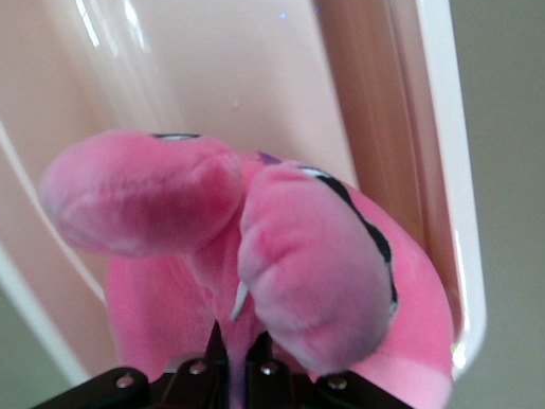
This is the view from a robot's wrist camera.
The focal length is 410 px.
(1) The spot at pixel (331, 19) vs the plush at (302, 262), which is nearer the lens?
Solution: Going with the plush at (302, 262).
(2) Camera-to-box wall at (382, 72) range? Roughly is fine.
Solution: Maybe 28 centimeters.
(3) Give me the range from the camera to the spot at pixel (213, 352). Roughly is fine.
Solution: Maybe 13 centimeters.
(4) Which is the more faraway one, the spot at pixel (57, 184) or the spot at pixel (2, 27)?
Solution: The spot at pixel (2, 27), by depth.
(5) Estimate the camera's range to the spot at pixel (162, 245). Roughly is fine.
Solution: Approximately 13 centimeters.
